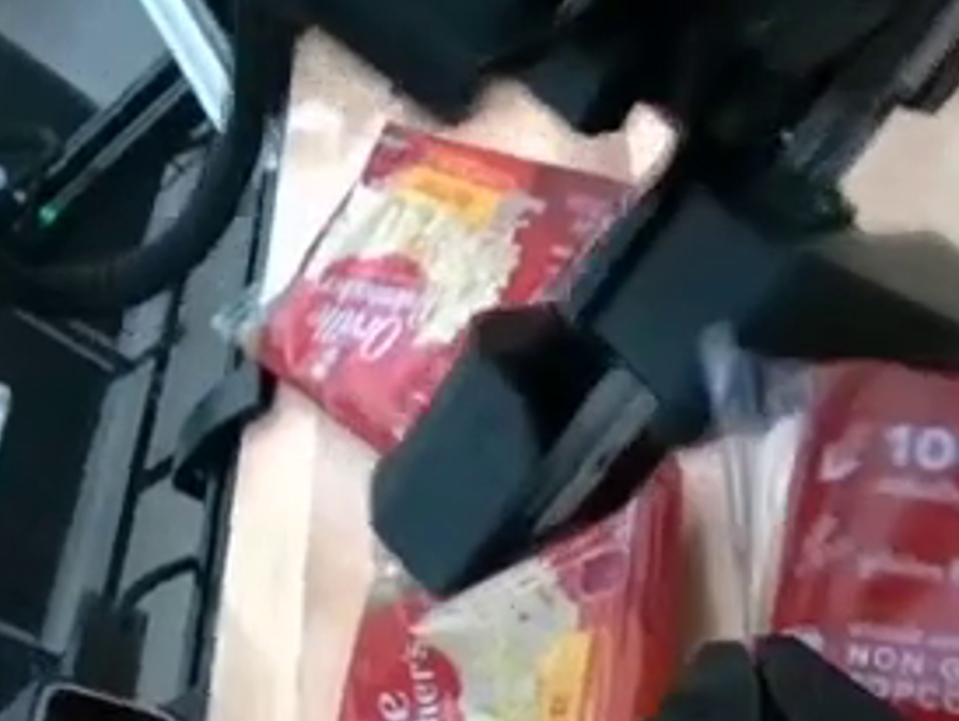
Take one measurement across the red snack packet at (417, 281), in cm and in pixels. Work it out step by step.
True size: about 10.2 cm
Endpoints: (323, 405), (512, 158)
Size in the image = sqrt((512 - 323)^2 + (405 - 158)^2) = 311 px
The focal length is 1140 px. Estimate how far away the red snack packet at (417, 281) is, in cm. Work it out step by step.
Distance = focal length * true size / size in the image = 1140 * 10.2 / 311 = 37.4 cm
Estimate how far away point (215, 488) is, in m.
0.425
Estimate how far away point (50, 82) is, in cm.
306.0
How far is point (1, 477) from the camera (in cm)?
237.4
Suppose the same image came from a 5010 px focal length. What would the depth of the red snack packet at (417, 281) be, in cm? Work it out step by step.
Distance = focal length * true size / size in the image = 5010 * 10.2 / 311 = 164.3 cm
